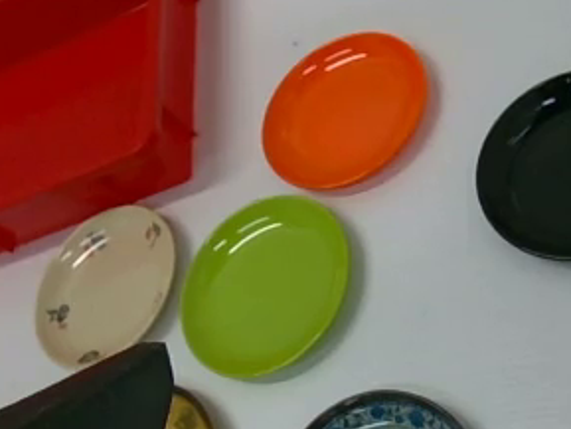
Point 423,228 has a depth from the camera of 56.4 cm.
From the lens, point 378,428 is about 50.5 cm away.
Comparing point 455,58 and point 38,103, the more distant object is point 38,103.
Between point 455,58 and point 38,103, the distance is 48.2 cm.
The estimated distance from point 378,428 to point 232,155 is 29.7 cm.
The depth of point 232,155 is 70.5 cm.
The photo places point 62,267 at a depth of 74.9 cm.
